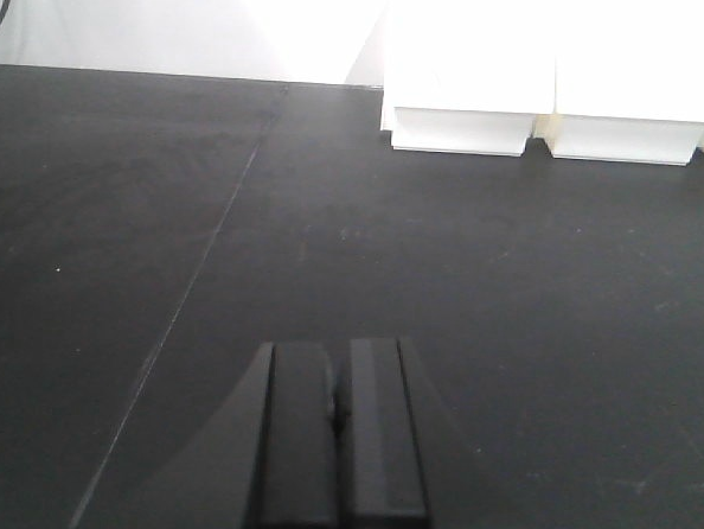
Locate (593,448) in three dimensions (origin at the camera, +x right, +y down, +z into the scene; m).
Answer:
(0.117, 0.089, 0.295)

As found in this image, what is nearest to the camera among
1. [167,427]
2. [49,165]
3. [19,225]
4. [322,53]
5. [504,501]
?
[504,501]

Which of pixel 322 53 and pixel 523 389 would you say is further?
pixel 322 53

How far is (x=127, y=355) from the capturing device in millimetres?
328

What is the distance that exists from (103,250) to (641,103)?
0.472 metres

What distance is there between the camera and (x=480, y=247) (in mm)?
439

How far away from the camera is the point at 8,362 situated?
31.9 centimetres

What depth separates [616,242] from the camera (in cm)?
45.6

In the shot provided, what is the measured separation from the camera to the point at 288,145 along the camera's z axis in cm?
58.2

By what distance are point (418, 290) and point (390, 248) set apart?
5.1 centimetres

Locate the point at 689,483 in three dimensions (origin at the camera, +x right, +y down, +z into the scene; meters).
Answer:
(0.156, 0.101, 0.283)

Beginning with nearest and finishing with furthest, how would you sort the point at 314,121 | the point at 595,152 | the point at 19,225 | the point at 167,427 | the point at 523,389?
the point at 167,427, the point at 523,389, the point at 19,225, the point at 595,152, the point at 314,121

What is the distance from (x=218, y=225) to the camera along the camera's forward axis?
0.448 metres

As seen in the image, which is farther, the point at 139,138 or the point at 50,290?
the point at 139,138

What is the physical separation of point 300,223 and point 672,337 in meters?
0.261

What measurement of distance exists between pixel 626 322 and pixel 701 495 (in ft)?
0.400

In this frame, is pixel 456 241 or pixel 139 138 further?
pixel 139 138

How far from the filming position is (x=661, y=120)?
21.08 inches

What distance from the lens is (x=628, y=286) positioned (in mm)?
409

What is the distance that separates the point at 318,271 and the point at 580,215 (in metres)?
0.230

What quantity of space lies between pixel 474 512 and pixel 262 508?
0.026m

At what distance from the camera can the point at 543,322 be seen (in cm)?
37.3

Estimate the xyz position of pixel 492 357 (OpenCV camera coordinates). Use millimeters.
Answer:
(80, 53, 343)
